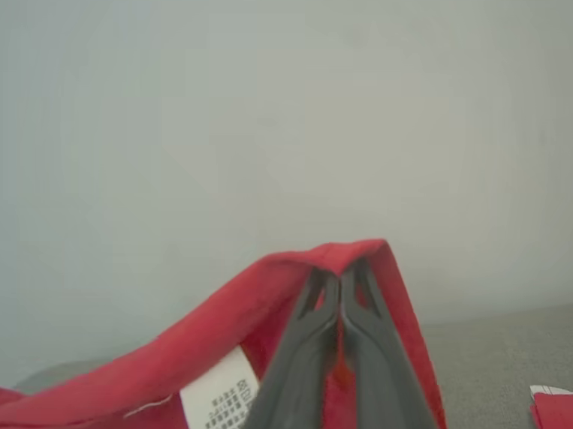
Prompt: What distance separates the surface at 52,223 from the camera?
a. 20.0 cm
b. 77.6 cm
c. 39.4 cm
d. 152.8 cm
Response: b

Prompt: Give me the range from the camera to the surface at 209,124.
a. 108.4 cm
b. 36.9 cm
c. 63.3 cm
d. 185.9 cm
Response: c

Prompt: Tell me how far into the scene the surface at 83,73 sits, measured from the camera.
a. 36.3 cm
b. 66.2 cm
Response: b

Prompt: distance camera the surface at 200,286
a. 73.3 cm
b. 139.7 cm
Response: a

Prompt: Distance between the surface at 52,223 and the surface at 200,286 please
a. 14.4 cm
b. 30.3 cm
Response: b

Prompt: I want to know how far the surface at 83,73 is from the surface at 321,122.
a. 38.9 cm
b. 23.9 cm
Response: a

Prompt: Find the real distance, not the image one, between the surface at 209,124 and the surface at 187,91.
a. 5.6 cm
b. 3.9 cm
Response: a

